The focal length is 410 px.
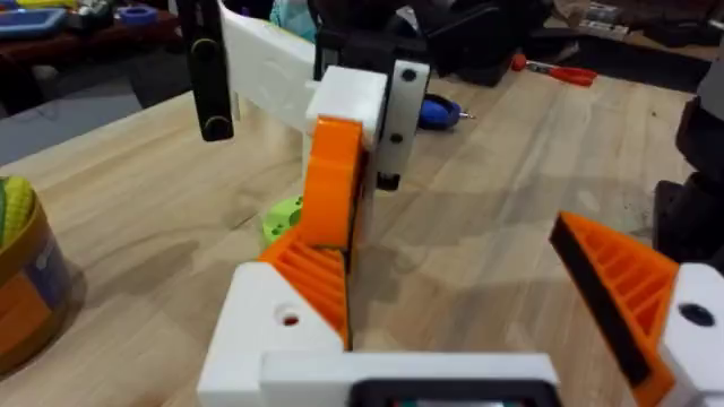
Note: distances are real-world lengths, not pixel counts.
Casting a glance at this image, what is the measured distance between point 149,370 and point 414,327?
0.207 meters

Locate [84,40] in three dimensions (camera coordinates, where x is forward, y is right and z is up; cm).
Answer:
(125.3, -83.6, 51.1)

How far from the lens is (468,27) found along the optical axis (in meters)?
0.258

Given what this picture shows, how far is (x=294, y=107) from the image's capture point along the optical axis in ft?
0.911

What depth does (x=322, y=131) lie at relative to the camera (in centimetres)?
16.6

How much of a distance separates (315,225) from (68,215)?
0.410 metres

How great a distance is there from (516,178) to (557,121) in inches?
8.33

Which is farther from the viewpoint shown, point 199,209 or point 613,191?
point 613,191

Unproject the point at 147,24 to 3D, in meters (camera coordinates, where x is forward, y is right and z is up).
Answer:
(1.372, -0.704, 0.612)

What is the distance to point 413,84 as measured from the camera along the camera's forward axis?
220 millimetres

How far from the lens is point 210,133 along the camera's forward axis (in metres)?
0.331

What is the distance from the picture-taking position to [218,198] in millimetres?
473

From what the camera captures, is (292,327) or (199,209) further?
(199,209)

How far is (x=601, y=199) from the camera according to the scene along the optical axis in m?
0.507

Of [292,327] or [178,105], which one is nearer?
[292,327]

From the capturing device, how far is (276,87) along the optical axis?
0.915 feet

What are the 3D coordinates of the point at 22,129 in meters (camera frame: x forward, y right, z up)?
(1.241, -1.015, 0.236)

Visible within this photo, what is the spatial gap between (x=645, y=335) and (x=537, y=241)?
0.347 metres

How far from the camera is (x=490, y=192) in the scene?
50.6 cm

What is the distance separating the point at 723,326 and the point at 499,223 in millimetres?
362

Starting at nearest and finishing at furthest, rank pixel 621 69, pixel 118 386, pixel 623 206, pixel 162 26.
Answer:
pixel 118 386
pixel 623 206
pixel 621 69
pixel 162 26

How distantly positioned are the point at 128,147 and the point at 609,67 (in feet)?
3.801

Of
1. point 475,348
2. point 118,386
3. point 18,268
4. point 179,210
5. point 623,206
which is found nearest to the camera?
point 18,268
